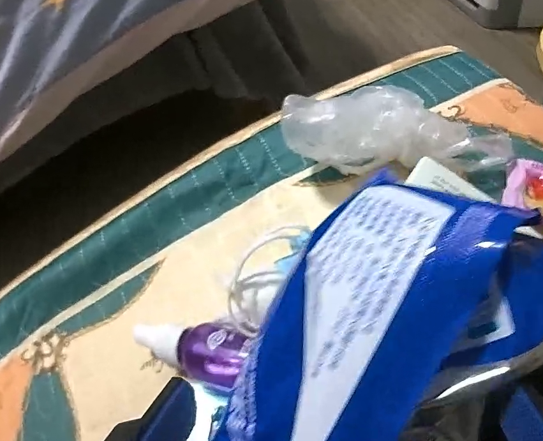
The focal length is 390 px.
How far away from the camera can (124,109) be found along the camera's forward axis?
20.10 inches

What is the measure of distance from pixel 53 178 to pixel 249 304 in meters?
0.748

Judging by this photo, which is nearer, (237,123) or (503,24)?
(237,123)

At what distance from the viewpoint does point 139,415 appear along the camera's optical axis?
0.641ft

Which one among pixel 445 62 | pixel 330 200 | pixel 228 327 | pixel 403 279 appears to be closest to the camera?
pixel 403 279

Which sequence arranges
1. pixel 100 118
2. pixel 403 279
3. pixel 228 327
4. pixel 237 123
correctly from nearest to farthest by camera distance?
pixel 403 279, pixel 228 327, pixel 100 118, pixel 237 123

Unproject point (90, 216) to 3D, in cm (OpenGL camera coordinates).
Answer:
(-32.4, 1.5, -64.9)

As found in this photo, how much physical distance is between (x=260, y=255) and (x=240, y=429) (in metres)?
0.124

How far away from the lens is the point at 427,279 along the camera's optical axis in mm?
90

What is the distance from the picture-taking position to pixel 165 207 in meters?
0.265

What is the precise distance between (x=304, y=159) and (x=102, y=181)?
546mm

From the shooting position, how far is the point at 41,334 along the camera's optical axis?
24.4 centimetres

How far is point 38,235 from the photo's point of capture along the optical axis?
667 millimetres

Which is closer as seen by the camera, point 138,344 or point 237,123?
point 138,344

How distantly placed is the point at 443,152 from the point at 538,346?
161mm

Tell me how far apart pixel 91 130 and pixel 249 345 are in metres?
0.476

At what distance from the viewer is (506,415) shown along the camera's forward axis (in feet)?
0.293

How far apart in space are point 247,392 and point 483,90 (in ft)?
0.925

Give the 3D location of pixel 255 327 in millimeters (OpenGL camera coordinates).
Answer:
(-8, -50, -182)

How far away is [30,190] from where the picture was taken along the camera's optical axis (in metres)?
0.759

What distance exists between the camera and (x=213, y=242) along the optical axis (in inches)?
9.83

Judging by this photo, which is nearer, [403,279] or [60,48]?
[403,279]

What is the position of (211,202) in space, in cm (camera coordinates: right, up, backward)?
(-4.1, 1.3, -26.7)
